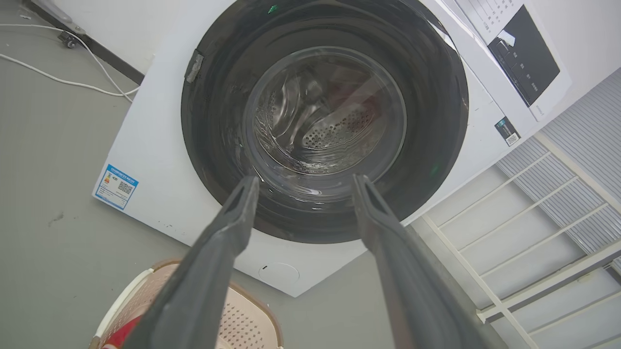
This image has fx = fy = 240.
The spot at (176,192) is how far from the spot at (385,143)?
A: 46.0cm
B: 22.7cm
A

Which object lies further away from the lens, the spot at (546,202) or the spot at (351,39)?
A: the spot at (351,39)
B: the spot at (546,202)
B

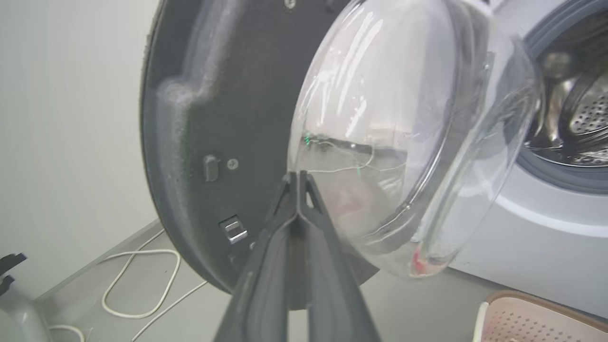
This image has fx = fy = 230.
The spot at (177,271) is how far from the spot at (98,317)?
A: 34.7cm
B: 22.6cm
B

Which object lies further away from the lens, the spot at (177,271) or the spot at (559,82)?
A: the spot at (559,82)
B: the spot at (177,271)
B

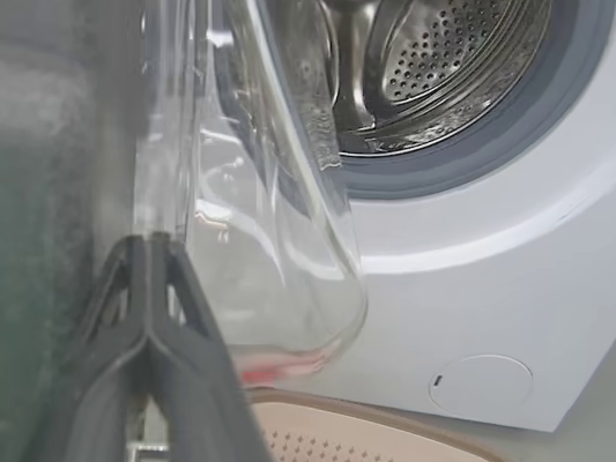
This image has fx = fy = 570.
The spot at (554,146) is how far from the spot at (422,400)?
A: 34.2cm
B: 16.0cm
A

Which object lies further away from the lens, the spot at (593,1) or the spot at (344,370)?
A: the spot at (593,1)
B: the spot at (344,370)
B

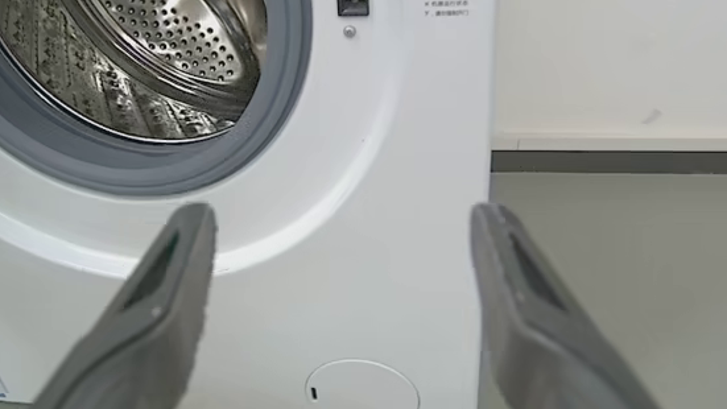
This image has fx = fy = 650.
The spot at (630,132) is how far from the spot at (451,98)?
A: 73.3cm
B: 50.7cm
C: 35.0cm
A

Which object lies further away from the lens, the spot at (630,132) or the spot at (73,288)?
A: the spot at (630,132)
B: the spot at (73,288)
A

